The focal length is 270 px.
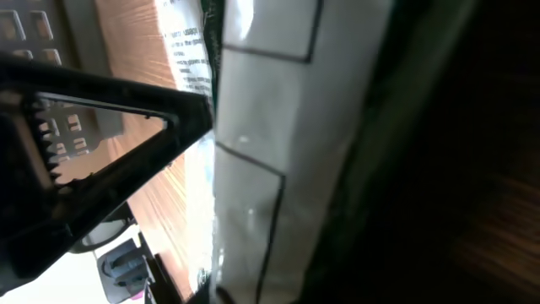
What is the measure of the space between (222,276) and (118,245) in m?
2.708

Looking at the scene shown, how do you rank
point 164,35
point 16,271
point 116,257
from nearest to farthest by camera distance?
1. point 16,271
2. point 164,35
3. point 116,257

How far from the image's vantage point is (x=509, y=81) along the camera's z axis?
39mm

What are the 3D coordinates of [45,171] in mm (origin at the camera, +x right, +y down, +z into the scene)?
(-68, 6, 82)

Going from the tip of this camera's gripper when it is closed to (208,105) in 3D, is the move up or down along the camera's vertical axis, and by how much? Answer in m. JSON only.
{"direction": "up", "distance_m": 0.054}

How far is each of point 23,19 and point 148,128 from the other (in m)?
0.176

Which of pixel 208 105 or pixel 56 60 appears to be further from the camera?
pixel 56 60

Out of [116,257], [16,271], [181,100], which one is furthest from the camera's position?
[116,257]

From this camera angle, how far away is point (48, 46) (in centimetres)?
28.6

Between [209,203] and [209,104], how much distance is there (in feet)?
0.215

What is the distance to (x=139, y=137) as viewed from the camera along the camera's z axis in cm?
27.9

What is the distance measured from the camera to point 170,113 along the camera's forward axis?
0.350 feet

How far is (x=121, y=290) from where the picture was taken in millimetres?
2236

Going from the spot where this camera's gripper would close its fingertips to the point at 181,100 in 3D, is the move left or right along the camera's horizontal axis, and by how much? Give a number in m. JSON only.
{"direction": "left", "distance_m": 0.034}

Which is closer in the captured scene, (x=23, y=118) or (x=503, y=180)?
(x=503, y=180)

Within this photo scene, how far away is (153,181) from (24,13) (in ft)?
0.677

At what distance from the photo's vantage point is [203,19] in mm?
98

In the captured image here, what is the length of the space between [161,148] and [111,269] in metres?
2.601

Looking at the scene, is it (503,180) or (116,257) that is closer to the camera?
(503,180)

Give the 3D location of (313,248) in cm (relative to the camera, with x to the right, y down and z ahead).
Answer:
(1.1, 2.3, 6.6)

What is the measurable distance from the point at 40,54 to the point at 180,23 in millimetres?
269

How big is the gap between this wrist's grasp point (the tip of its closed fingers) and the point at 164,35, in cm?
11.0

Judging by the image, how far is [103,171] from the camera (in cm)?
9.7

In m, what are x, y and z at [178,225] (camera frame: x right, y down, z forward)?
(-0.078, 0.065, 0.240)

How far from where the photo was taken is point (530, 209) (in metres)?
0.040

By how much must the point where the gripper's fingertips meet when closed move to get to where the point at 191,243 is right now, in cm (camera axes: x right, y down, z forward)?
(-5.9, 3.8, 12.0)

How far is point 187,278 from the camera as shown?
0.270 m
